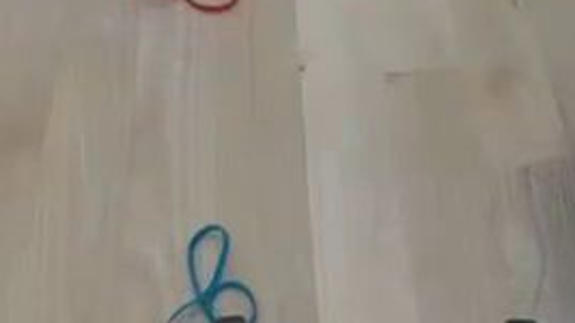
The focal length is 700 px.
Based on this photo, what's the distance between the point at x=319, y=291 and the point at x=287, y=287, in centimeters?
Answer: 1.6 cm.
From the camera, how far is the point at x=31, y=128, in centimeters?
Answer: 38.6 cm.
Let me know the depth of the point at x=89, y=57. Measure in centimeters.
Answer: 41.2 cm.
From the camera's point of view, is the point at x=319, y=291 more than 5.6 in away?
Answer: Yes.
